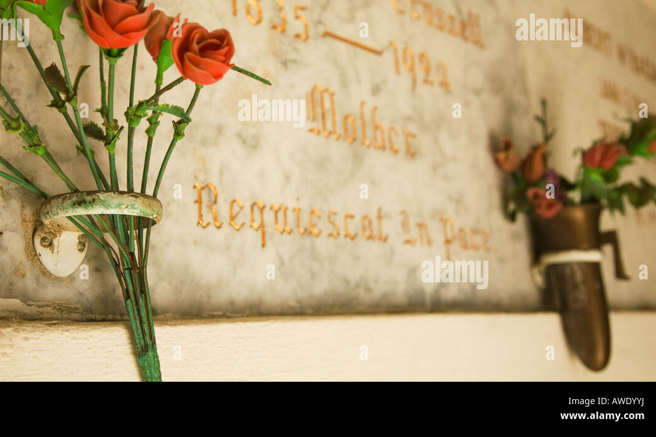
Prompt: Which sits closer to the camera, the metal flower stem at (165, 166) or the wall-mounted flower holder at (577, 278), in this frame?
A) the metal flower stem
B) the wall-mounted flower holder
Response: A) the metal flower stem

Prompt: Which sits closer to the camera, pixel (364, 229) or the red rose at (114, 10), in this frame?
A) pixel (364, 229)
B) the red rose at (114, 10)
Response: B) the red rose at (114, 10)

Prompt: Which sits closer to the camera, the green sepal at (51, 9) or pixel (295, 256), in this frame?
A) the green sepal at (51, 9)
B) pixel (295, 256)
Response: A) the green sepal at (51, 9)

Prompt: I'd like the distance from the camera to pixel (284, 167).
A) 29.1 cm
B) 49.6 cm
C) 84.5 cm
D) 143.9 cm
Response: C) 84.5 cm

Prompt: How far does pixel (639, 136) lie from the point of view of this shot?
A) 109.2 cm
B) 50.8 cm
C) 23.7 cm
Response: A) 109.2 cm

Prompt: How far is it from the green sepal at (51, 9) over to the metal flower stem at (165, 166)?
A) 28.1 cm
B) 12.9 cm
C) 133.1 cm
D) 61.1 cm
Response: B) 12.9 cm

